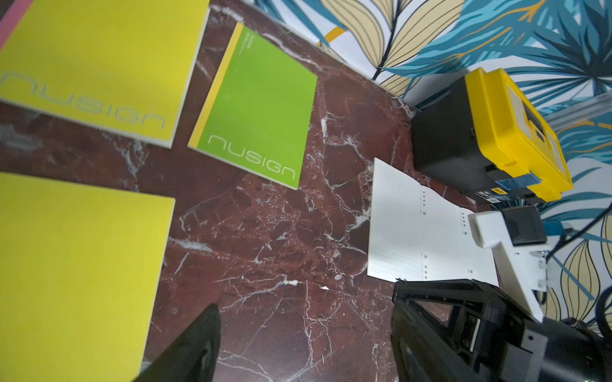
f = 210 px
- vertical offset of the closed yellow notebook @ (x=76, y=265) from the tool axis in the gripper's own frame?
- down: 47 mm
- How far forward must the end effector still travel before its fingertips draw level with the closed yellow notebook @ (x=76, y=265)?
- 73 mm
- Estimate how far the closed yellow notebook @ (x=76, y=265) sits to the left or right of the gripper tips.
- left: 195 mm
